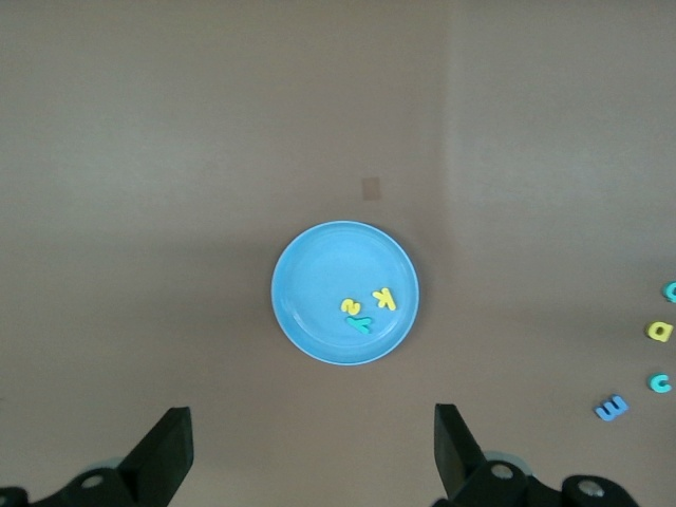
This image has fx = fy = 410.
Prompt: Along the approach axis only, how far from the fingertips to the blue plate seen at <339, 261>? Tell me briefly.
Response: 15.7 inches ahead.

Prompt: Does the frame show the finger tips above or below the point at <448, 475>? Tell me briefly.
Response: In the frame, the finger tips are above the point at <448, 475>.

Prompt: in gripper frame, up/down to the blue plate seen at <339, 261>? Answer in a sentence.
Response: Move 0.9 inches up.

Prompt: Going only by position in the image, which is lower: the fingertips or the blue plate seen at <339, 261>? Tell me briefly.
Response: The fingertips are lower in the image.

